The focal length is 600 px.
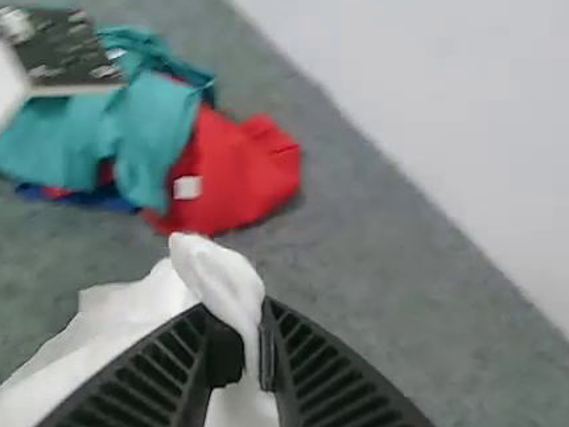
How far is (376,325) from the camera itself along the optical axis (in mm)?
469

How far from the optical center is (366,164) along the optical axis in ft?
1.866

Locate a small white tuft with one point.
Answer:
[218,267]

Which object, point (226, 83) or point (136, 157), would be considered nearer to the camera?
point (136, 157)

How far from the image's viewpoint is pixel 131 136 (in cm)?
42.6

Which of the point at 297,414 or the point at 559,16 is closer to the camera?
the point at 297,414

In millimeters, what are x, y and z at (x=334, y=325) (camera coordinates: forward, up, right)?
(458, -85, 38)

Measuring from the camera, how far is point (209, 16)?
630 millimetres

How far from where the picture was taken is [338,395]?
0.098m

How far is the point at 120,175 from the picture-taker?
1.359 ft

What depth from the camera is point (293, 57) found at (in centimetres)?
64.8

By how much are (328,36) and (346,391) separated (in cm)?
56.0

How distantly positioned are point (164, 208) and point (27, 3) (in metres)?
0.279

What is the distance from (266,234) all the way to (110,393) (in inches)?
15.43

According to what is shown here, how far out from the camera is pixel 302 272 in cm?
47.7

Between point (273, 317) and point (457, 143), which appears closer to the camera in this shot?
point (273, 317)

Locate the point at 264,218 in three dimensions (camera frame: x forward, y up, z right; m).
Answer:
(0.497, -0.004, -0.016)

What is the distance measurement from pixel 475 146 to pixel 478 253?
0.320 ft

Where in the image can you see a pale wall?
[474,89]
